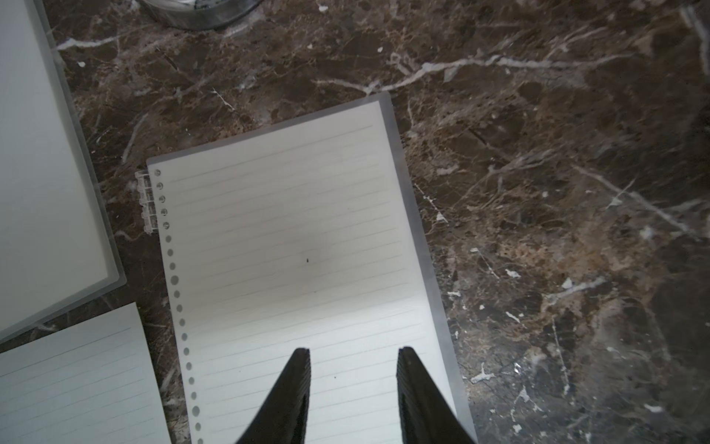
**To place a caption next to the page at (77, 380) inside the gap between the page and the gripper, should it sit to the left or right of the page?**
right

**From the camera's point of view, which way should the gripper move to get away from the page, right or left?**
right

